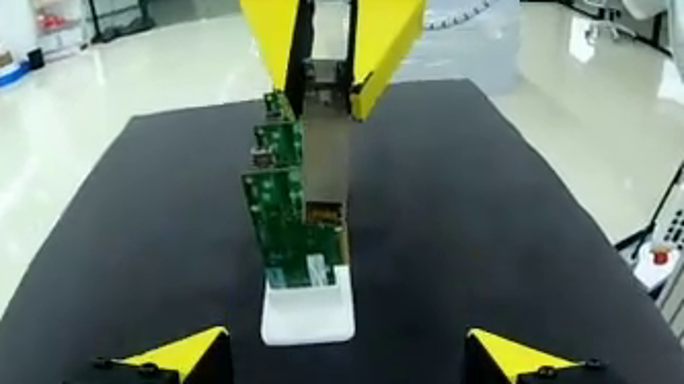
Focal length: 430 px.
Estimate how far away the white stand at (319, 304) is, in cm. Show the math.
Real size ≈ 7.9 cm
Opposite edges: (264, 309), (352, 302)
Apparent size = √((352 - 264)² + (309 - 302)²) = 88 px
Depth = focal length × real size / apparent size = 430 × 7.9 / 88 = 38.6 cm
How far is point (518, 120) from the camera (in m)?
2.49
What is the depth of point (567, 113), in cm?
255.5
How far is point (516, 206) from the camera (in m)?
0.49
